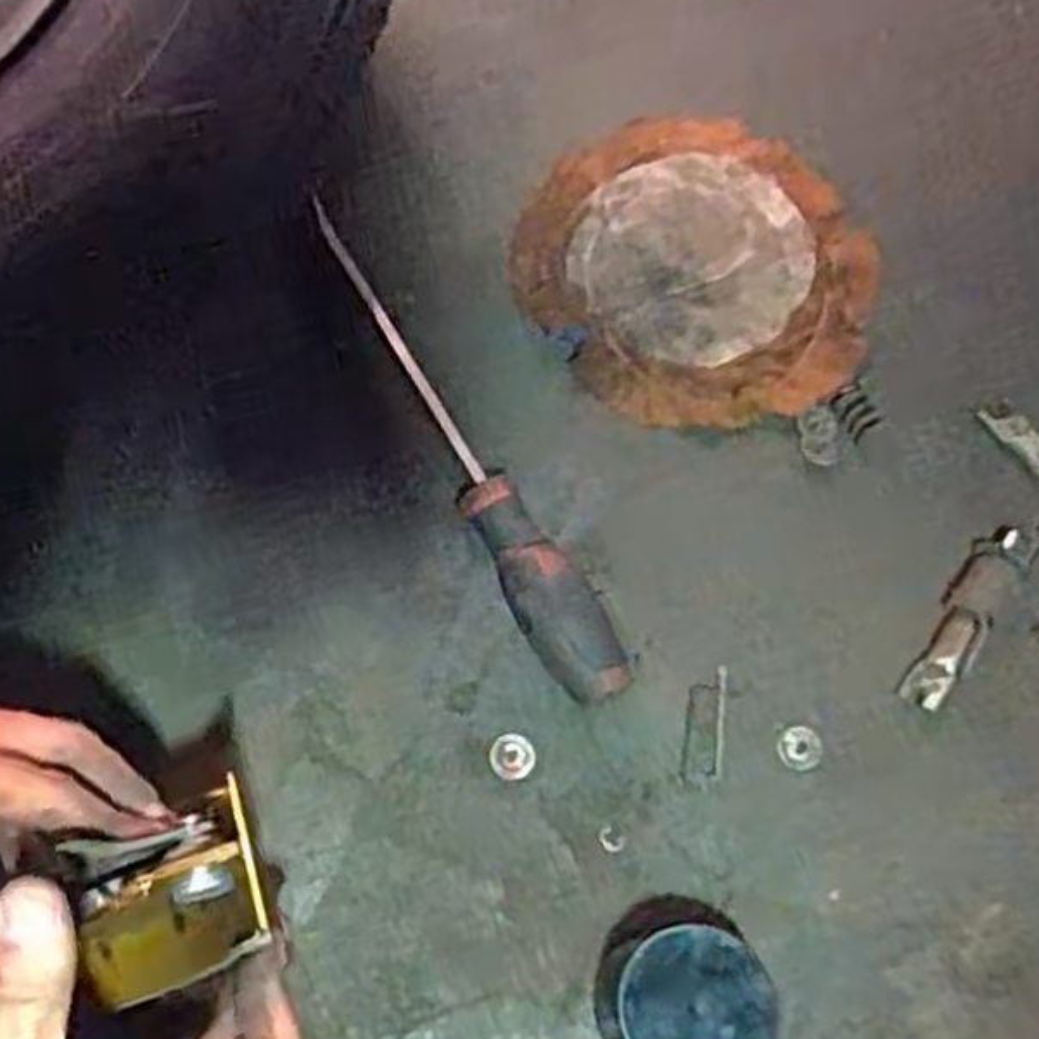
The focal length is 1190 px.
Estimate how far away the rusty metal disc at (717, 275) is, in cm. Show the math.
Endpoints: (509, 272), (879, 272)
Real span ≈ 18.7 cm
Span in pixels = 879 - 509 = 370 px
Depth = focal length × real span / span in pixels = 1190 × 18.7 / 370 = 60.1 cm
